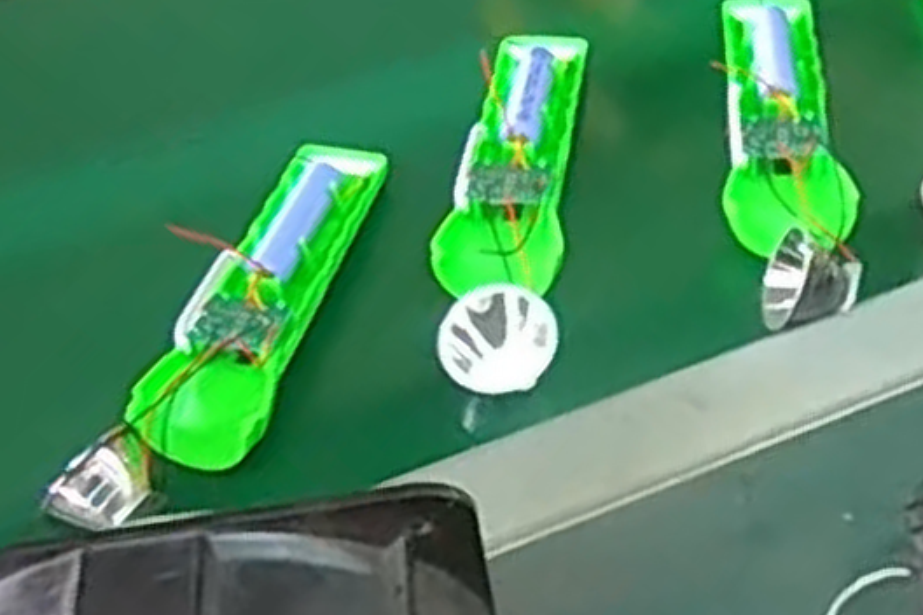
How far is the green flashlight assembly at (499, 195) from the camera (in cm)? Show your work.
Edges: (520, 37), (485, 395)
Actual size: about 15.4 cm
Size in pixels = sqrt((520 - 485)^2 + (395 - 37)^2) = 360 px
Focal length: about 1250 px
Distance from the camera = focal length * actual size / size in pixels = 1250 * 15.4 / 360 = 53.5 cm
